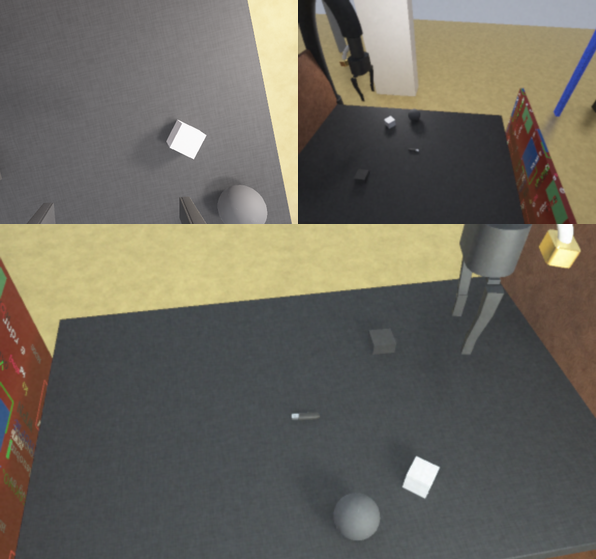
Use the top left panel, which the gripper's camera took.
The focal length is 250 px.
The ball at (x=241, y=206) appears at a camera distance of 13.3 inches.
Seen from the camera, the spot at pixel (x=132, y=9) lies at a depth of 14.0 inches.
By my estimate, the cube at (x=185, y=139) is 13.6 inches from the camera.
Comparing the spot at pixel (x=287, y=139) with the spot at pixel (x=244, y=176), the nearer to the camera is the spot at pixel (x=244, y=176).
The z-distance from the camera to the spot at pixel (x=259, y=6) is 44.4 inches.
From where the picture was taken, the spot at pixel (x=237, y=192) is about 13.9 inches away.
Along the camera's viewing axis, the spot at pixel (x=15, y=13) is 13.6 inches out.
